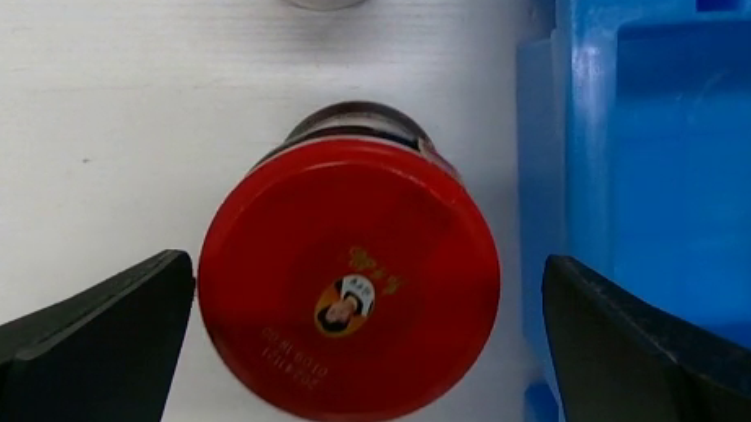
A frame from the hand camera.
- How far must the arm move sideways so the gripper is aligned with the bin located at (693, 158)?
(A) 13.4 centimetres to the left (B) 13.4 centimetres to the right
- B
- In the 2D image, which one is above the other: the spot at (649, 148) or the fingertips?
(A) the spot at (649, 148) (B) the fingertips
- A
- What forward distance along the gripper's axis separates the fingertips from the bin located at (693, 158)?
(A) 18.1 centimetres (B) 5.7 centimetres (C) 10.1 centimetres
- C
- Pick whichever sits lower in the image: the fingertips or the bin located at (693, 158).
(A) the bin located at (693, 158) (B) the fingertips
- B
